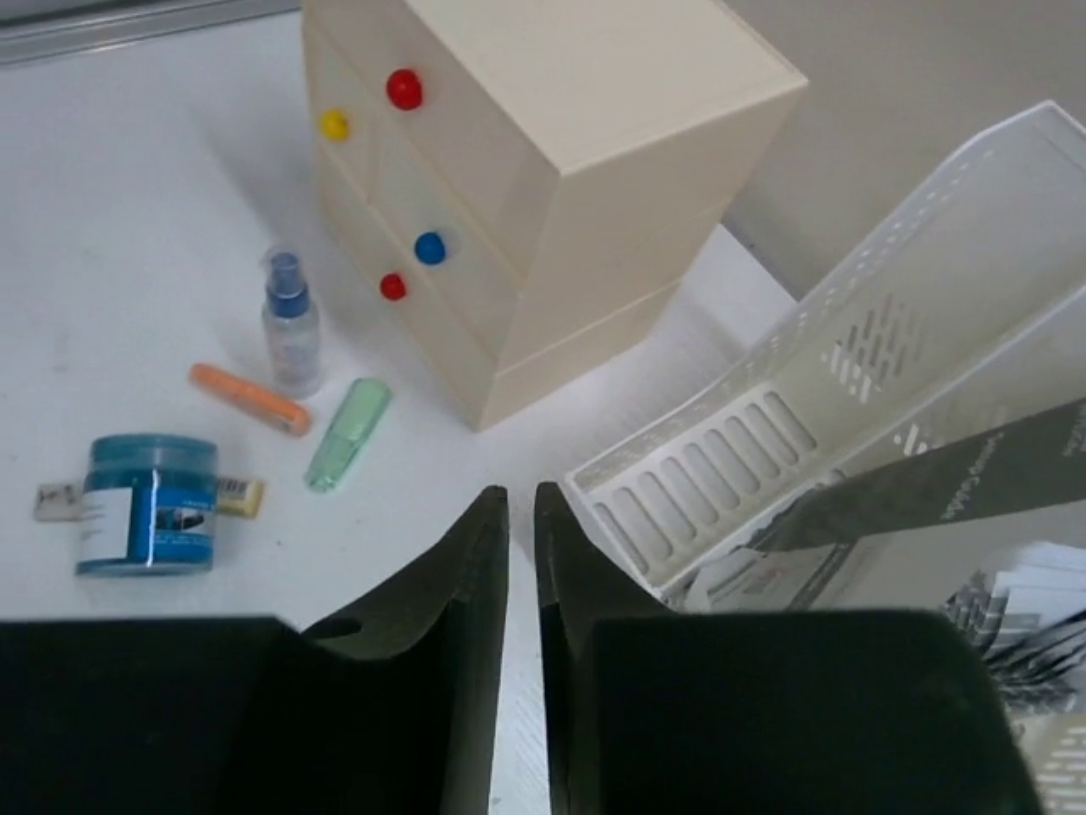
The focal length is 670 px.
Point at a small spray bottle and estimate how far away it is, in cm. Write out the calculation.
Location: (292, 323)
Endpoints: (263, 325), (317, 321)
Apparent size = √((317 − 263)² + (325 − 321)²) = 54 px
Real size ≈ 3.0 cm
Distance = focal length × real size / apparent size = 670 × 3.0 / 54 = 37.2 cm
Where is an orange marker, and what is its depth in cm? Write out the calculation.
Location: (262, 403)
Endpoints: (192, 369), (309, 427)
Apparent size = √((309 − 192)² + (427 − 369)²) = 131 px
Real size ≈ 8.6 cm
Distance = focal length × real size / apparent size = 670 × 8.6 / 131 = 44.0 cm
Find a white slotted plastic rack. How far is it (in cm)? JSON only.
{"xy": [944, 331], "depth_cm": 42.5}
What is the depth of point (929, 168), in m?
0.501
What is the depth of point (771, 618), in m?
0.034
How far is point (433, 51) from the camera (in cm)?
30.4
